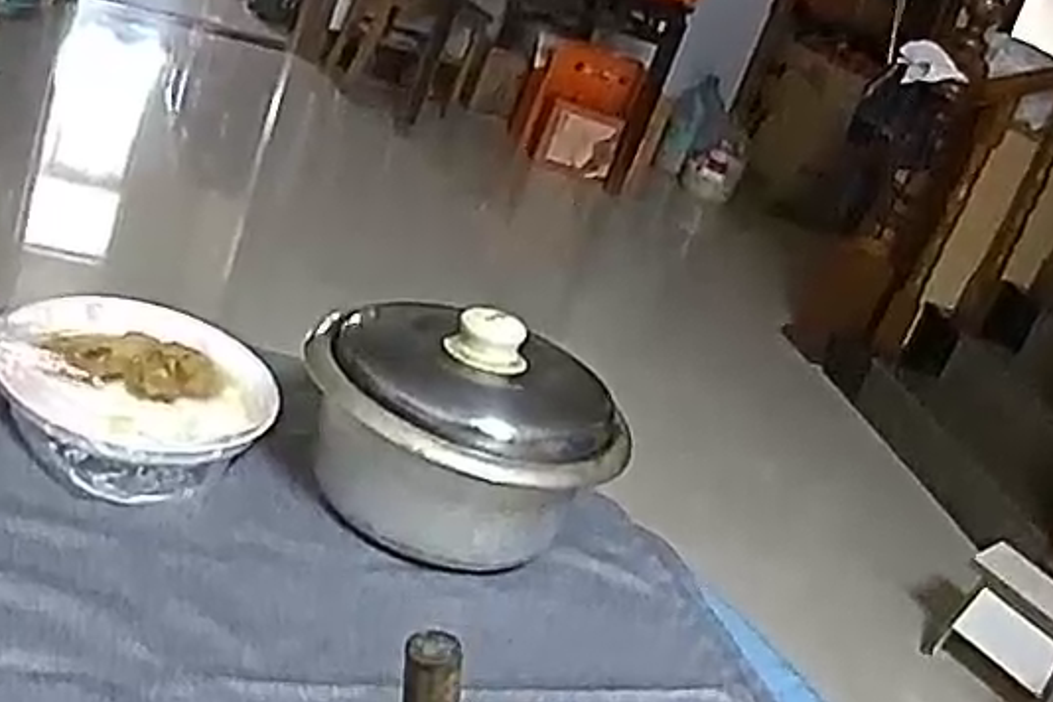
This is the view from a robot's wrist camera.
Range to the metal pot @ (458, 428)? Tell me briefly.
Answer:
Around 0.730 m.
Where along the depth axis is the plastic-wrapped dish @ (139, 401), counting from the camera? Tell me briefly.
Answer:
The depth is 0.789 m.
Judging by the image, how wide do you think the metal pot @ (458, 428) is? Tell me briefly.
Answer:
Around 0.198 m, I'd say.
